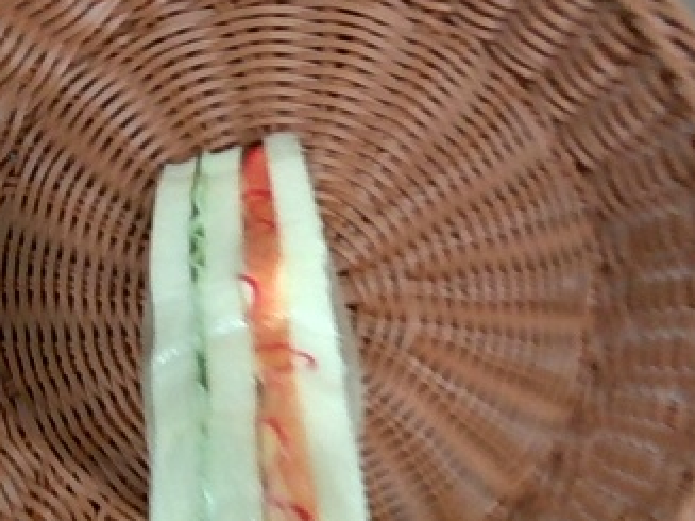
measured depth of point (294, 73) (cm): 28.0
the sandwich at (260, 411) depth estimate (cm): 20.1
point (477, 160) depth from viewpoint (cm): 28.2
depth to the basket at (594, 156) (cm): 28.3
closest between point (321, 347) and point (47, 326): point (321, 347)
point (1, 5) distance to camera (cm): 24.6
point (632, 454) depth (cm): 27.3
